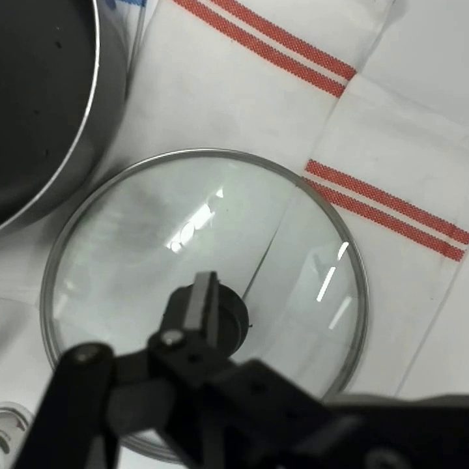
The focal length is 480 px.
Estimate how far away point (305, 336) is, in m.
0.380
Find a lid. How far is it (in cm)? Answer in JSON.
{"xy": [201, 210], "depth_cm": 36.4}
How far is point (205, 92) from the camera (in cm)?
35.0
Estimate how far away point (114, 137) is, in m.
0.356
